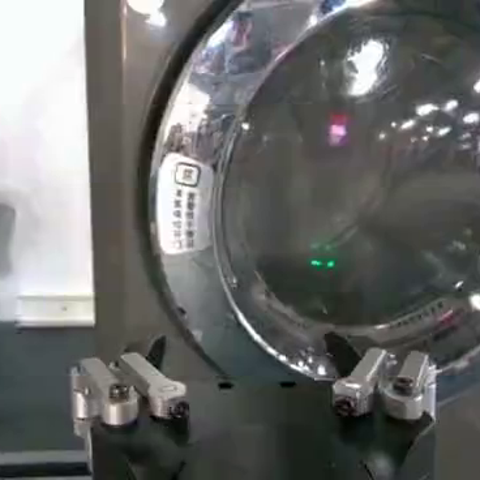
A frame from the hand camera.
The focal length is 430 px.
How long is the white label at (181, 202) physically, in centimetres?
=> Approximately 9.4 cm
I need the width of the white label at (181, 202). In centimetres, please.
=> Approximately 5.0 cm
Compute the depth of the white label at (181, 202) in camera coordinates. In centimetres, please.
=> Approximately 41.5 cm
